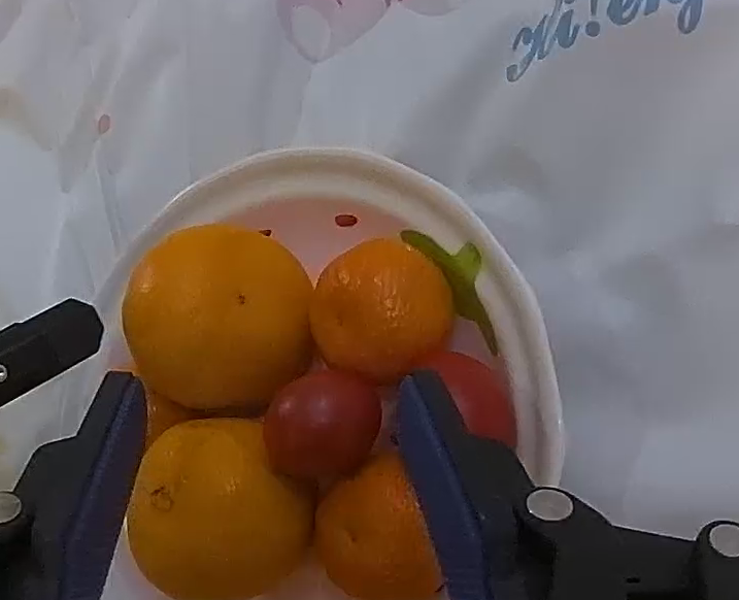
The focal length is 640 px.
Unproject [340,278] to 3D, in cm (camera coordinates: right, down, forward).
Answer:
(-0.8, -0.6, 18.2)

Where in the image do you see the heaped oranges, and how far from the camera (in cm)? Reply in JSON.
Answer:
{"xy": [219, 319], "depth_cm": 18.9}

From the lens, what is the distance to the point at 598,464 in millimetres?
160

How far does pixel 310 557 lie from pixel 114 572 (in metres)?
0.08

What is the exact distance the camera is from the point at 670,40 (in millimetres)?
154

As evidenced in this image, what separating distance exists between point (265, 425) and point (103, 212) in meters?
0.15

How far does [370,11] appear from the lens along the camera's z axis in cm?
22.8

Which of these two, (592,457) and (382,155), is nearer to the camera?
(592,457)

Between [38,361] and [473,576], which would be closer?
[473,576]

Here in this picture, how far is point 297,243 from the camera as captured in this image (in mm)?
225

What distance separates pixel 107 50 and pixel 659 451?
1.021 ft

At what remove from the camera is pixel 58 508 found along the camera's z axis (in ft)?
0.26

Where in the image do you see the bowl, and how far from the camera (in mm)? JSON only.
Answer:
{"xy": [523, 324], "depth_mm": 167}

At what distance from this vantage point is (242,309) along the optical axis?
0.628 ft

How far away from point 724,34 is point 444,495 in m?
0.14

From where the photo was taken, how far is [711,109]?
0.15 m

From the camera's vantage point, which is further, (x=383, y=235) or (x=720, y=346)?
(x=383, y=235)

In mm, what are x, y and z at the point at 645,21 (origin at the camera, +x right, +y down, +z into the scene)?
(82, -75, 157)

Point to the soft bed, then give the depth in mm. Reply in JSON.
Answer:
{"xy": [708, 179], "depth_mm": 150}

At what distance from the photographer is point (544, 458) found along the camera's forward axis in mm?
154
